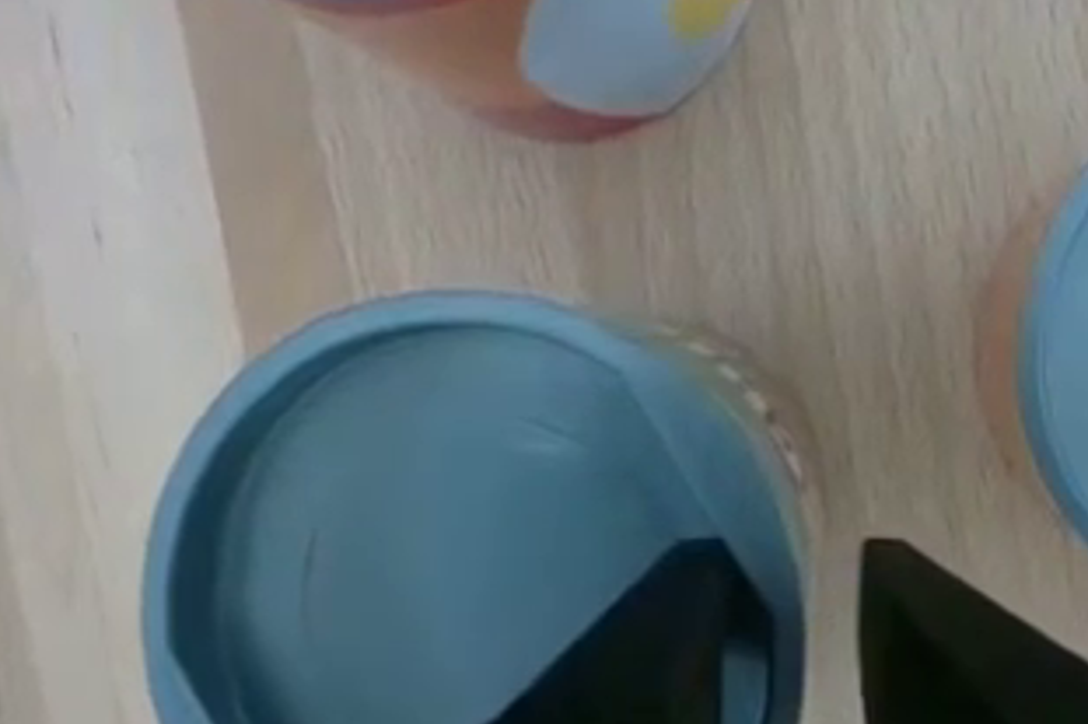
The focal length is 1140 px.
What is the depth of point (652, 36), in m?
0.146
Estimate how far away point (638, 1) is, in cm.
13.4
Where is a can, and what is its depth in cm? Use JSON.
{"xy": [453, 463], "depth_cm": 11.5}
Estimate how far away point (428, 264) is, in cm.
19.4
